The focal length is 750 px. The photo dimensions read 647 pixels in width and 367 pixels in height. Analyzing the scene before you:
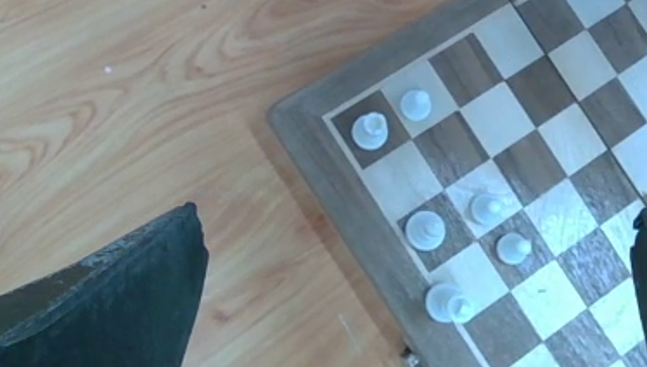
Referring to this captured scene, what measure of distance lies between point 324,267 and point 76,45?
0.172 meters

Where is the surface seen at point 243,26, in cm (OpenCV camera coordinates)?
(-4.2, -8.5, 40.9)

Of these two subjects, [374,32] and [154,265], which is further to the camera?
[374,32]

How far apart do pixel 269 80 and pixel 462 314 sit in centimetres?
15.9

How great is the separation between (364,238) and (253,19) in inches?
5.27

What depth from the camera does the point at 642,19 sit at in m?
0.395

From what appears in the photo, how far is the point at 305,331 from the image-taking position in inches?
15.49

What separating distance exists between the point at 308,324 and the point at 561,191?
148 millimetres

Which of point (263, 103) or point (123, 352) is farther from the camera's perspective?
point (263, 103)

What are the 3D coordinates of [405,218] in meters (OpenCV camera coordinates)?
(0.042, 0.018, 0.377)

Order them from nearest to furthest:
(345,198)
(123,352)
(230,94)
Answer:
(123,352) < (345,198) < (230,94)

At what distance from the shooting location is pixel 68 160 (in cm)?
39.7

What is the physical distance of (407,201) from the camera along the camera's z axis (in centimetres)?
37.8

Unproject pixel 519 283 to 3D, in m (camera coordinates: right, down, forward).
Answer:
(0.101, 0.051, 0.376)

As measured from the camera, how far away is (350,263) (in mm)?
398

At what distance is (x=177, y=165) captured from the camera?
0.400 meters

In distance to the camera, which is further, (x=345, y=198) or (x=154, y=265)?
(x=345, y=198)

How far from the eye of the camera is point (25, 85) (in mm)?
400

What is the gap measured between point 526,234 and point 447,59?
100 millimetres

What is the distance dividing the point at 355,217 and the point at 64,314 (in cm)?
28.4

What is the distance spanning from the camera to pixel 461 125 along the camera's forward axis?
0.383 meters

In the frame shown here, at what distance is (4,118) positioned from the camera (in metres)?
0.398

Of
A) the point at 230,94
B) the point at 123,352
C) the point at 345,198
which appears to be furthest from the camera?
the point at 230,94
